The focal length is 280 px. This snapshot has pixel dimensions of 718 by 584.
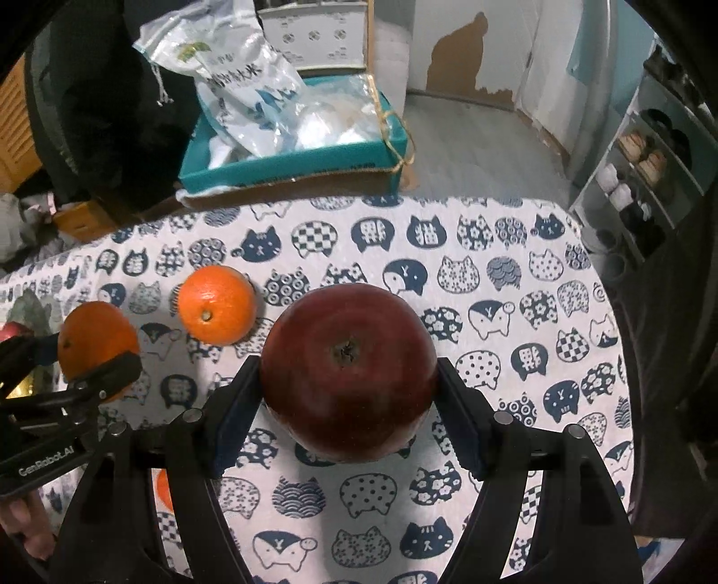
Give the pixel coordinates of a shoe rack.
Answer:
(646, 180)

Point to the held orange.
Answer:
(97,342)

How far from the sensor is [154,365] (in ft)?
0.66

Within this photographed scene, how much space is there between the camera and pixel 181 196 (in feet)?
1.22

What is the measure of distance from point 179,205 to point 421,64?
1.31 m

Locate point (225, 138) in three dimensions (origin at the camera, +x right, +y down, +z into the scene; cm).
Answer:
(-21.1, -26.5, 39.6)

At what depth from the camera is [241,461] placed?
0.17 meters

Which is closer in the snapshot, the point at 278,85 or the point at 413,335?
the point at 413,335

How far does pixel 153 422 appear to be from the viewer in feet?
0.59

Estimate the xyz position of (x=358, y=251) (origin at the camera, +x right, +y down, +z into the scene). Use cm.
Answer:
(1.0, -3.5, 24.5)

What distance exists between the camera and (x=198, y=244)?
0.24m

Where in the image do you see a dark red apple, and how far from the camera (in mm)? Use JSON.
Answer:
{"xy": [349, 373], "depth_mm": 78}

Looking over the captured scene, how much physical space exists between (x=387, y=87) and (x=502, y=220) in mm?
831

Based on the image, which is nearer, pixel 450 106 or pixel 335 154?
pixel 335 154

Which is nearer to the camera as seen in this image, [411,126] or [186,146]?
[186,146]

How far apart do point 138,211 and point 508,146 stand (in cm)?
146.3

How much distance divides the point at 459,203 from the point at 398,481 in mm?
255

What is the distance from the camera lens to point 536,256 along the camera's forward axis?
0.24m

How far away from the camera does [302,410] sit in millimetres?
82

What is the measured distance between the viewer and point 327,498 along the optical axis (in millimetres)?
161
